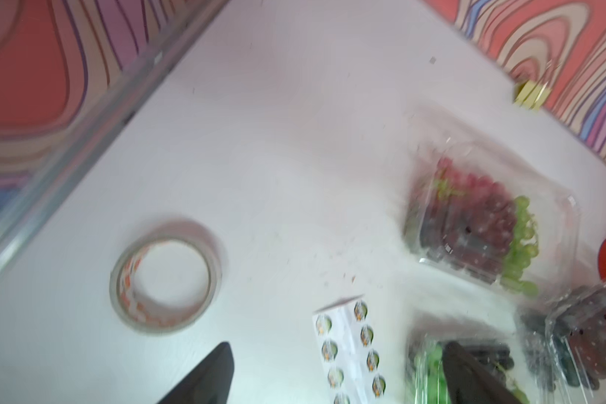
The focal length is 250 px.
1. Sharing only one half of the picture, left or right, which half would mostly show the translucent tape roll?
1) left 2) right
1)
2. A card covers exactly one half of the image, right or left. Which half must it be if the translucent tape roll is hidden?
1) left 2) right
1)
